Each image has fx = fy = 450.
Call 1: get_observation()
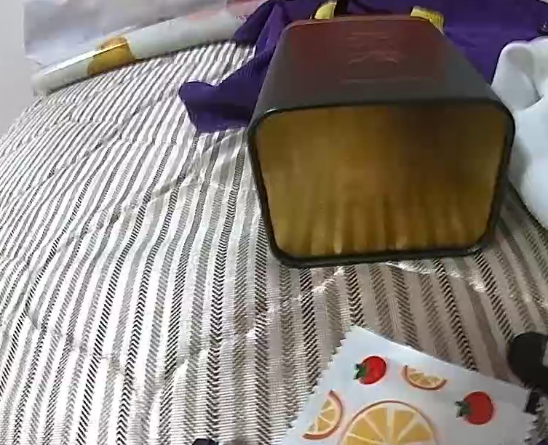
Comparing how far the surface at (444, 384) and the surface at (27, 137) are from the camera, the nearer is the surface at (444, 384).
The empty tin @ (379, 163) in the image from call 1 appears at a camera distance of 13.4 cm.
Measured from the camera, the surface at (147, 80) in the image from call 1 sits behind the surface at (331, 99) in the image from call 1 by 26.0 cm.
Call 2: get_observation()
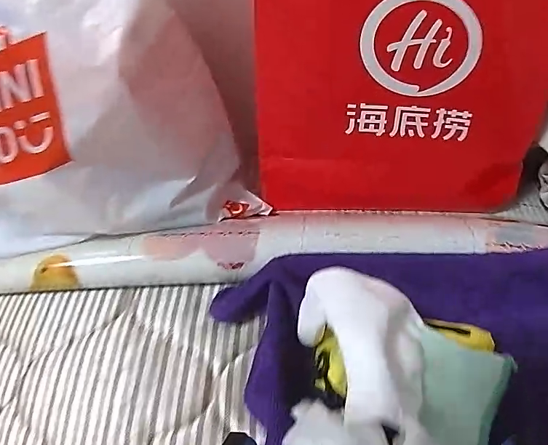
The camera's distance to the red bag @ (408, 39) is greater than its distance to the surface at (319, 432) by 8.5 cm.
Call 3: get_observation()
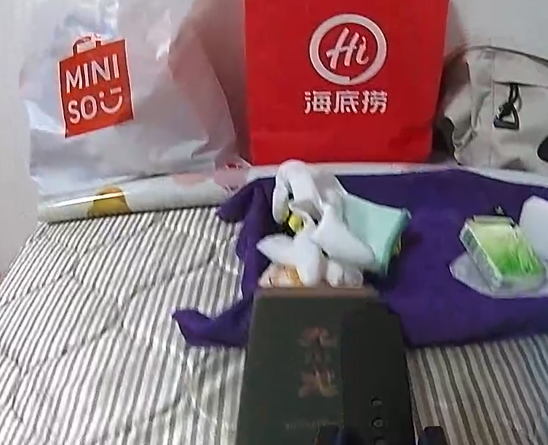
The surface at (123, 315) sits 35.9 cm from the camera.
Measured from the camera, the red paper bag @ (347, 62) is 48.8 cm away.
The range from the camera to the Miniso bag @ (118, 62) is 42.8 cm.
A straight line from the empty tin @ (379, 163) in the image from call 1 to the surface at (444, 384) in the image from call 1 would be 7.0 cm long.
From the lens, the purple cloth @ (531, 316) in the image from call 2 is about 27.9 cm away.
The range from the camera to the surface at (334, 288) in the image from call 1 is 15.3 cm.
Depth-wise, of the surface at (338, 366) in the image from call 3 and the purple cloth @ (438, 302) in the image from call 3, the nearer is the surface at (338, 366) in the image from call 3.
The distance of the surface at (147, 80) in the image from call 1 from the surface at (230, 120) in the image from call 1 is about 16.6 cm.
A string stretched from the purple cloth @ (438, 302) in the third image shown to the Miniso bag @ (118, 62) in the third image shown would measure 38.4 cm.
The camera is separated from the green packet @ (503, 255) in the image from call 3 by 34.0 cm.
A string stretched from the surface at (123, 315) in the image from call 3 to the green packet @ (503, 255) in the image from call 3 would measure 32.5 cm.
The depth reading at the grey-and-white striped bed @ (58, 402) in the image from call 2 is 26.0 cm.
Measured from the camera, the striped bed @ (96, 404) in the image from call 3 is 28.1 cm away.
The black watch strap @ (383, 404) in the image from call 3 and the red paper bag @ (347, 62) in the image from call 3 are 44.2 cm apart.
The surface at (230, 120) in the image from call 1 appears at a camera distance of 26.4 cm.
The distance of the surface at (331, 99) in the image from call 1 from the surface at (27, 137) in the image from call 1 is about 34.6 cm.
